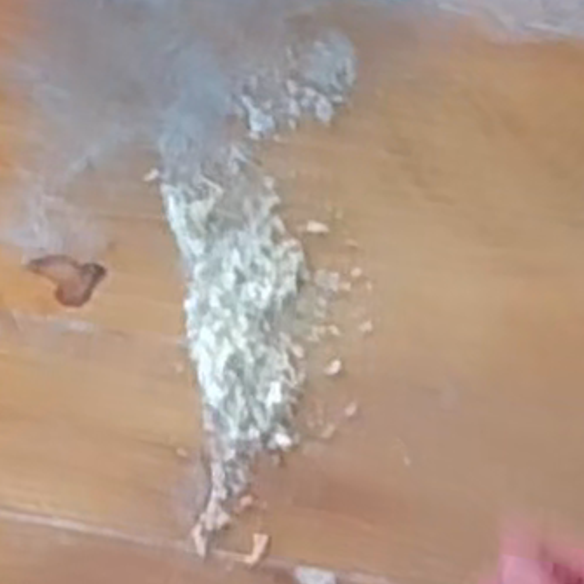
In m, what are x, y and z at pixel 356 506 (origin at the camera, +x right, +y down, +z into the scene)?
(0.031, 0.106, 0.647)

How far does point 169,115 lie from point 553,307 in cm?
22.9

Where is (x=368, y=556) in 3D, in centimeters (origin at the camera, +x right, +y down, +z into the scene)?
(3.7, 13.0, 64.3)

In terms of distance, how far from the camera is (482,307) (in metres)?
0.681

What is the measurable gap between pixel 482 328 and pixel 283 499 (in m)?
0.140

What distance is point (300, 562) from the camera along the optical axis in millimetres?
636

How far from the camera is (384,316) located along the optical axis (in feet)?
2.197

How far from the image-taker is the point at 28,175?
2.179 feet

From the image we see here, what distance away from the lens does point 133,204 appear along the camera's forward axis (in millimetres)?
665

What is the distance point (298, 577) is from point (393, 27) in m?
0.303

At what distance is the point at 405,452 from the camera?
657 millimetres

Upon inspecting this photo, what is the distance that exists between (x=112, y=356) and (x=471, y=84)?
25.0cm

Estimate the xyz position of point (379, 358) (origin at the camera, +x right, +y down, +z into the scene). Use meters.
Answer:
(0.045, 0.034, 0.665)

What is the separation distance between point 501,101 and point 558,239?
8.2cm

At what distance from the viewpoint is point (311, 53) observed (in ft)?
2.300

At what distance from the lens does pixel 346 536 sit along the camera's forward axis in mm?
642

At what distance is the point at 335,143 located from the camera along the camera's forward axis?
2.259 feet

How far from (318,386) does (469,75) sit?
0.197 meters
